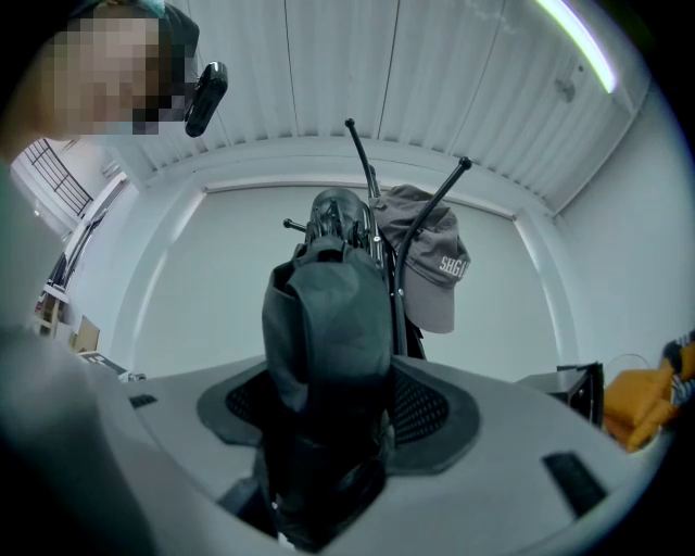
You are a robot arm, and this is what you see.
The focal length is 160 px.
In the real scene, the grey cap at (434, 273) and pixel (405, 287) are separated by 2.0 inches, point to point.
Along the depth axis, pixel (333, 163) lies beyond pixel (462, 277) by 39.6 inches.
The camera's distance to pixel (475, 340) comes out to 32.2 inches.
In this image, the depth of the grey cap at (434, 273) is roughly 9.4 inches.
